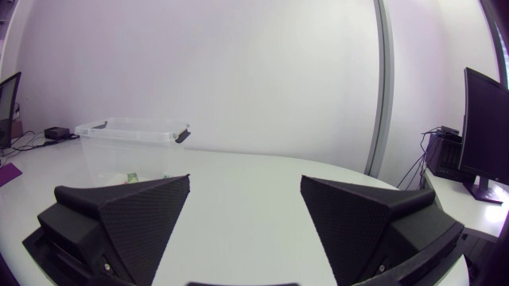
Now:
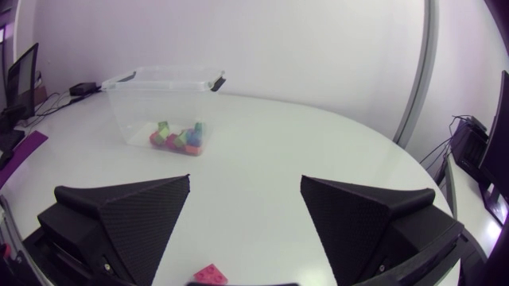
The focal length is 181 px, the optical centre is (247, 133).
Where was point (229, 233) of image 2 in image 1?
[202, 278]
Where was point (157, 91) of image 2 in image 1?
[126, 141]
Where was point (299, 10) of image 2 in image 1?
[260, 62]
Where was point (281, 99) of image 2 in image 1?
[248, 151]
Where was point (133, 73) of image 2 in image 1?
[104, 122]
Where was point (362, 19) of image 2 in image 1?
[320, 63]
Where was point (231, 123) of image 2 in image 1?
[199, 176]
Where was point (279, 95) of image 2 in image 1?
[245, 147]
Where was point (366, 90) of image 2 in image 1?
[330, 131]
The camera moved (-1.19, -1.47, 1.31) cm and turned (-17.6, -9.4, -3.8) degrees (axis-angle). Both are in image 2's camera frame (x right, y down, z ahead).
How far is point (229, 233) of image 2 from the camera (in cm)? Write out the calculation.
Match in image 1: (202, 278)
Lens distortion: too large to triangulate
Depth ≈ 25.4 cm
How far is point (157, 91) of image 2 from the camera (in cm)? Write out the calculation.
Match in image 1: (126, 141)
Lens distortion: too large to triangulate
Depth ≈ 31.8 cm
